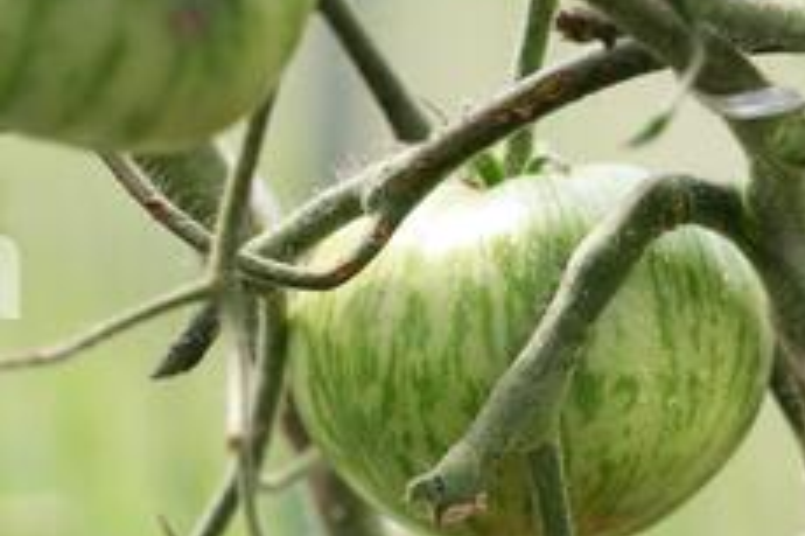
(1) Next, the distance between the green striped tomato at (477,324) and the green stem at (568,334). Measure in centimeters. Roughly is fine.
Solution: ~3 centimeters.
(2) Estimate the camera's range to the green stem at (568,334). Measure in centimeters. Roughly is fine.
Solution: ~50 centimeters.
